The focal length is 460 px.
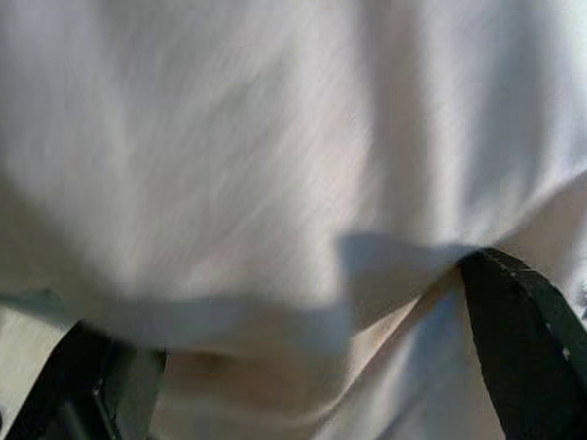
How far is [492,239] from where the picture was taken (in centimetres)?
9.5

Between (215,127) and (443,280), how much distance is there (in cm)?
6.4

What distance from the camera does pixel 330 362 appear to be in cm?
9.4

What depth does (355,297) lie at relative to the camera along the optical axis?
3.33 inches

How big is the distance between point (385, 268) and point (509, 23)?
0.154 ft

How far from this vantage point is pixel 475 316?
0.095 m

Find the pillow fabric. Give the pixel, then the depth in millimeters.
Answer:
(261, 165), 66 millimeters

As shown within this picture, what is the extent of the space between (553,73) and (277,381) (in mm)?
80

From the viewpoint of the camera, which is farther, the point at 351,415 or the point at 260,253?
the point at 351,415

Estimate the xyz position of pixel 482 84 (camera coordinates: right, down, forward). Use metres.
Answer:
(0.033, -0.024, 0.080)

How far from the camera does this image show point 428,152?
8.0 cm

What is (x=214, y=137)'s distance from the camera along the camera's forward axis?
0.063 meters

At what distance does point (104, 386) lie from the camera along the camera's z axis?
7.0cm

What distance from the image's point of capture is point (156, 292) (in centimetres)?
7.0

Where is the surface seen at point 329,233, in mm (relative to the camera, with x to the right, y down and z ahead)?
(6, 2, 75)

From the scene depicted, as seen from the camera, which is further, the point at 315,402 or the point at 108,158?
the point at 315,402

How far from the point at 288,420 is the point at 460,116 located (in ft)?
0.250
